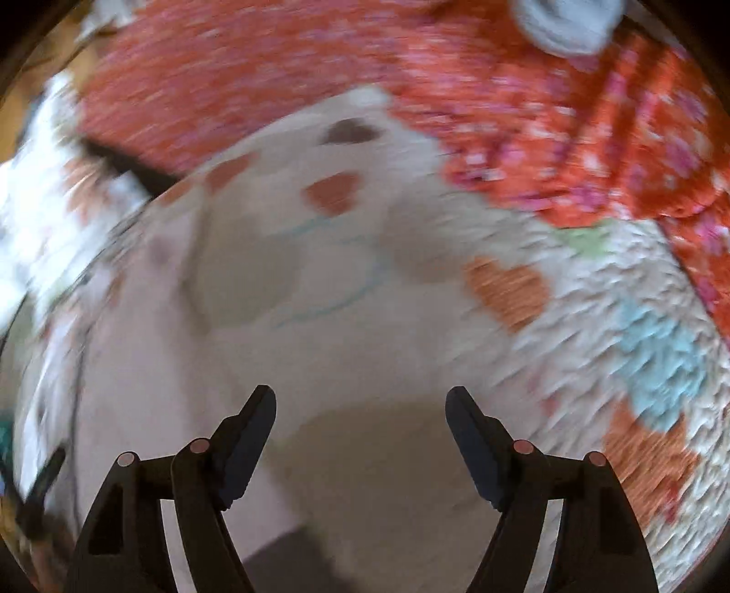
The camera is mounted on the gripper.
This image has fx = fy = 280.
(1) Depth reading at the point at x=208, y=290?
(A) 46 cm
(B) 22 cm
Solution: (B)
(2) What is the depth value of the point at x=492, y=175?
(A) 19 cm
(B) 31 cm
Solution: (A)
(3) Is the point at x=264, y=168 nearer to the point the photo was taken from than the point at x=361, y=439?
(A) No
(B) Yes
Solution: (A)
